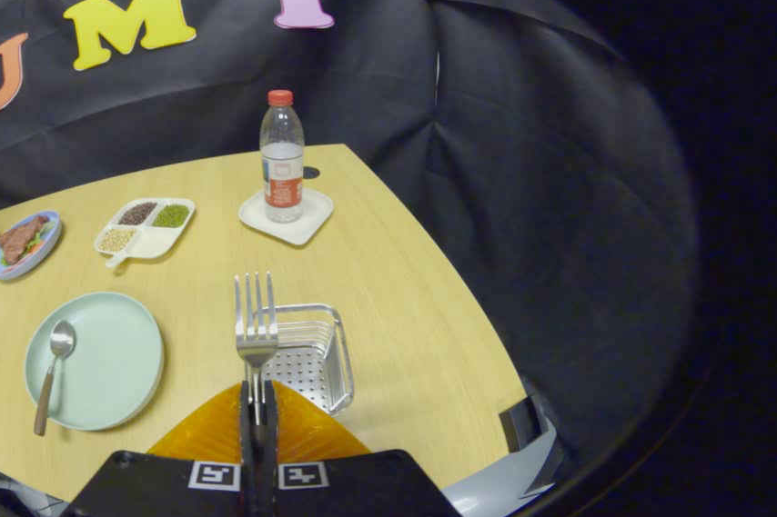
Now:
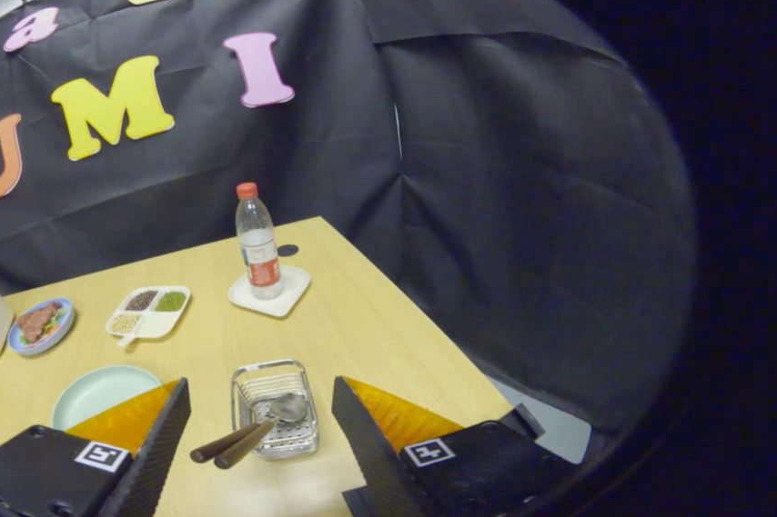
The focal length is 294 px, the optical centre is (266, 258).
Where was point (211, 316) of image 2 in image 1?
[216, 237]
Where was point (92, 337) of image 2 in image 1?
[78, 255]
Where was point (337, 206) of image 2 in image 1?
[360, 138]
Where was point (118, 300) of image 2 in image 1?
[112, 212]
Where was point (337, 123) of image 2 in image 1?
[375, 57]
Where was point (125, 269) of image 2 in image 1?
[122, 179]
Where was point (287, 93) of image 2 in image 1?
[326, 20]
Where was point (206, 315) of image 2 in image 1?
[210, 235]
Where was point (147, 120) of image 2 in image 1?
[166, 31]
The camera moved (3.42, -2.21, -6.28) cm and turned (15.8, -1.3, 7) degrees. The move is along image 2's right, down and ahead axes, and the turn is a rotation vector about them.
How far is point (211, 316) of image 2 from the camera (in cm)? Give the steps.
In image 1: (216, 237)
Lens distortion: too large to triangulate
Estimated depth: about 52.3 cm
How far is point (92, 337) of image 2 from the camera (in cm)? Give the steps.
In image 1: (78, 255)
Lens distortion: too large to triangulate
Estimated depth: about 50.4 cm
